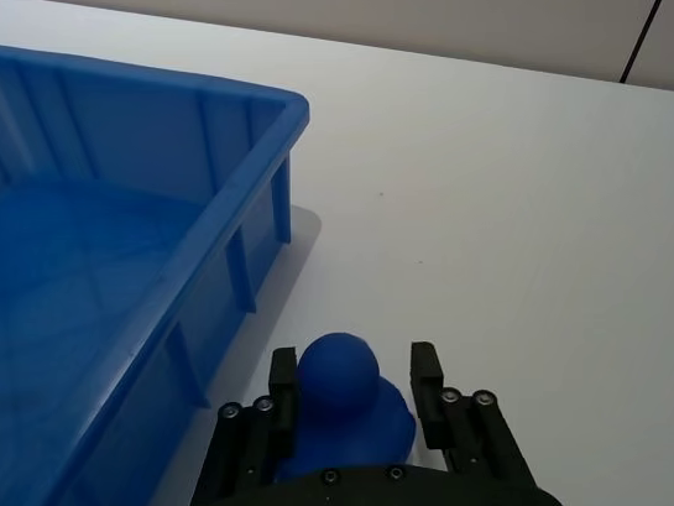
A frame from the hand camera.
3D distance between the round-topped dark-blue doll at pixel column 340, row 379 and the point at column 311, row 135 = 21.0 cm
farther item, the round-topped dark-blue doll at pixel column 340, row 379 vs the point at column 304, row 151 = the point at column 304, row 151
the point at column 294, row 332 observed depth = 21.4 cm
distance the point at column 264, row 434 to the point at column 294, row 332 = 7.7 cm
measured depth of the point at column 264, row 434 = 13.9 cm
